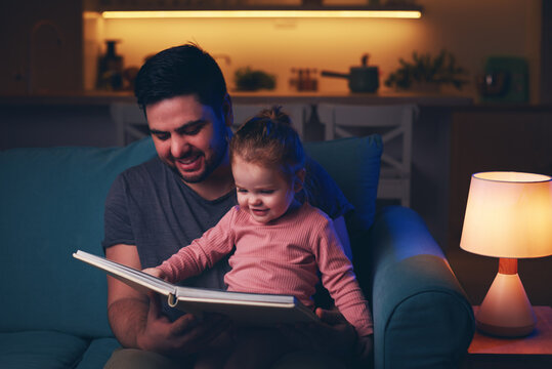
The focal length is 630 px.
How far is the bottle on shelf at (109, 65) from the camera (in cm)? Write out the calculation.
Endpoints: (110, 39), (109, 90)
True size ≈ 37.9 cm
Apparent size = √((110 - 109)² + (90 - 39)²) = 51 px
Distance from the camera = focal length · true size / apparent size = 630 · 37.9 / 51 = 468.2 cm
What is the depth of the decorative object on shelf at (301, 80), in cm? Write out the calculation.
Endpoints: (289, 80), (318, 80)
True size ≈ 21.4 cm
Apparent size = 318 - 289 = 29 px
Distance from the camera = focal length · true size / apparent size = 630 · 21.4 / 29 = 464.9 cm
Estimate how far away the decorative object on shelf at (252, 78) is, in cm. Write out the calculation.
Endpoints: (233, 79), (276, 79)
True size ≈ 29.3 cm
Apparent size = 276 - 233 = 43 px
Distance from the camera = focal length · true size / apparent size = 630 · 29.3 / 43 = 429.3 cm
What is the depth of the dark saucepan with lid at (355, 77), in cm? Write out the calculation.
Endpoints: (320, 73), (379, 73)
True size ≈ 39.4 cm
Apparent size = 379 - 320 = 59 px
Distance from the camera = focal length · true size / apparent size = 630 · 39.4 / 59 = 420.7 cm
